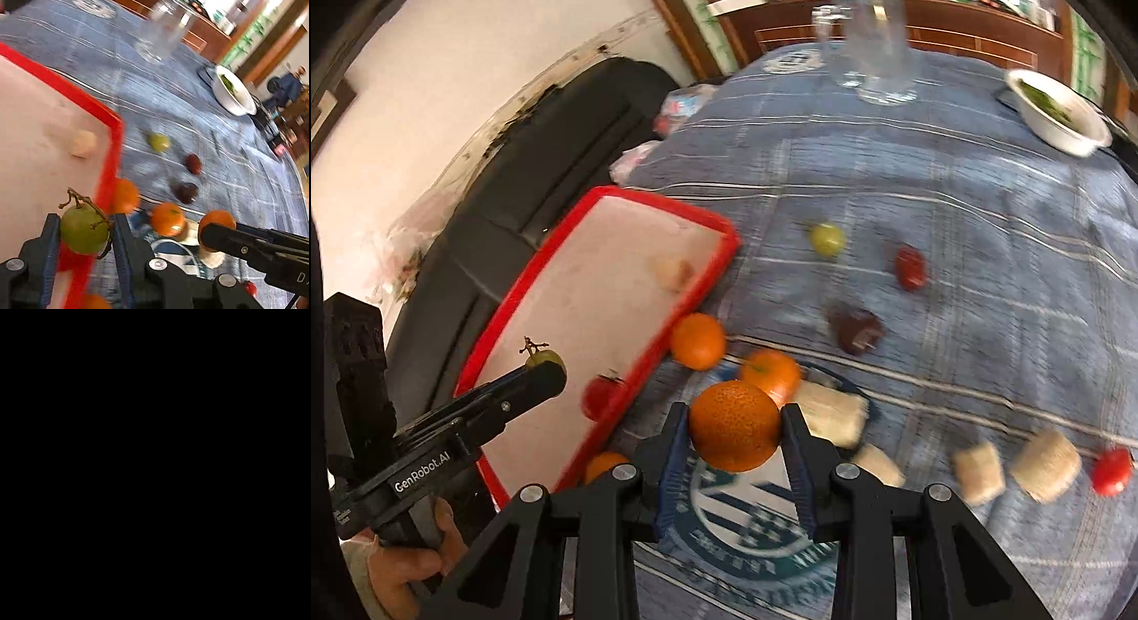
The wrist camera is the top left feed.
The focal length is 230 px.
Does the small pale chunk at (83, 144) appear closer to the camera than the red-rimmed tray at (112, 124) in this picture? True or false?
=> True
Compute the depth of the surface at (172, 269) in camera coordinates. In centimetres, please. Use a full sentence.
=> The distance between the camera and the surface at (172, 269) comes out to 7.9 centimetres.
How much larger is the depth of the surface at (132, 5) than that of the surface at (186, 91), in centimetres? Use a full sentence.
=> The surface at (132, 5) sits deeper in the scene than the surface at (186, 91), by 48.4 centimetres.
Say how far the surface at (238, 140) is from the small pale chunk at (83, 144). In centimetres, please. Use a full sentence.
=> The distance of the surface at (238, 140) from the small pale chunk at (83, 144) is about 38.6 centimetres.
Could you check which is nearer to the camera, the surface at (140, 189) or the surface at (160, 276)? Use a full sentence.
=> Of the surface at (140, 189) and the surface at (160, 276), the one in front from the camera's view is the surface at (160, 276).
